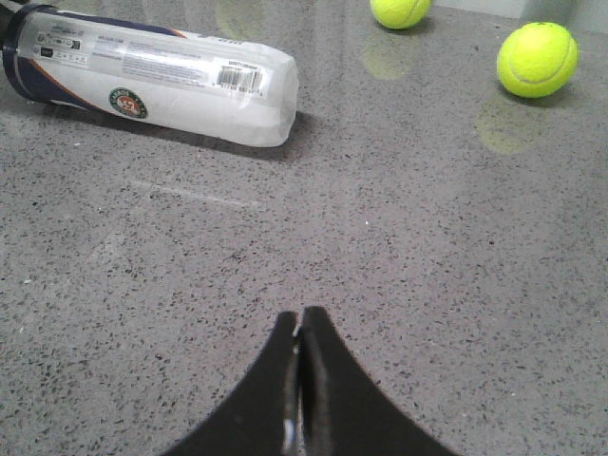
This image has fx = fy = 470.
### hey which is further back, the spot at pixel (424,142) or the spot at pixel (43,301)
The spot at pixel (424,142).

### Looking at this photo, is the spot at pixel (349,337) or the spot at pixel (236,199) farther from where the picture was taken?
The spot at pixel (236,199).

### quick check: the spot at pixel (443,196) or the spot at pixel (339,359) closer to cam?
The spot at pixel (339,359).

